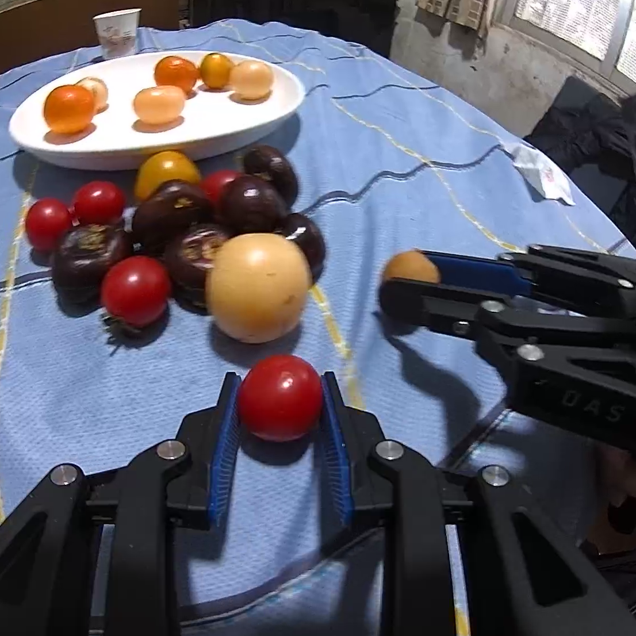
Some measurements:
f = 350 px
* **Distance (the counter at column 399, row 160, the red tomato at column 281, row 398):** 237 mm.
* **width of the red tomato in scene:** 28 mm.
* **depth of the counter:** 264 mm.
